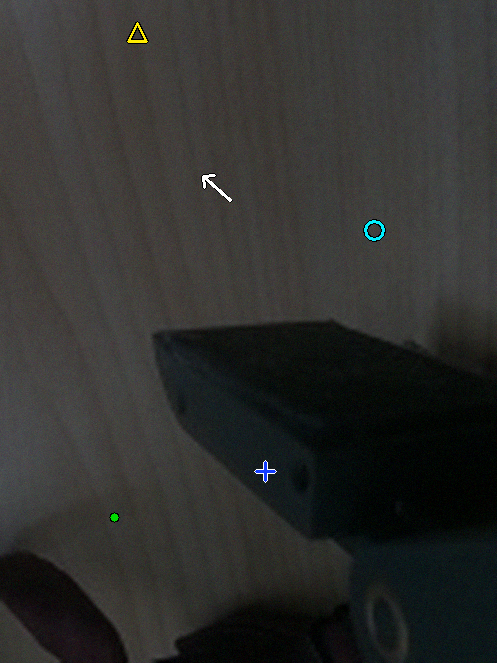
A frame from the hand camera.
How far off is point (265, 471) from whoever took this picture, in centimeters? 8.3 centimeters
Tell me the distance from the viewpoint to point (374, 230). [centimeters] 14.4 centimeters
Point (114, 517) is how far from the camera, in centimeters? 21.5 centimeters
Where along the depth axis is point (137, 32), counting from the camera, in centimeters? 15.4 centimeters
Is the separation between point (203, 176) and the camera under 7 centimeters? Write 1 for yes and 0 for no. 0
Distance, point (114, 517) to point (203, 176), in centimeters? 9.5 centimeters
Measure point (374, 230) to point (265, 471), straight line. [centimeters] 7.0 centimeters
